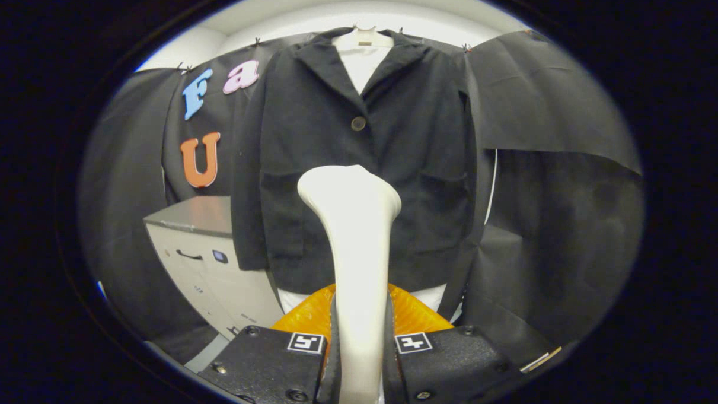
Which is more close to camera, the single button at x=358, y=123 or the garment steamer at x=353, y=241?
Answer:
the garment steamer
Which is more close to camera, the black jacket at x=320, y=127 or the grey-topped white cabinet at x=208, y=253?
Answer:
the black jacket
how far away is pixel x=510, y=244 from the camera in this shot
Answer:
62.6 cm
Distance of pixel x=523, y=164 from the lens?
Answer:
54.4 cm
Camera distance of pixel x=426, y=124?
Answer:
28.5 cm
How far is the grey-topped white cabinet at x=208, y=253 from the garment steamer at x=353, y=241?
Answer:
43.4 cm
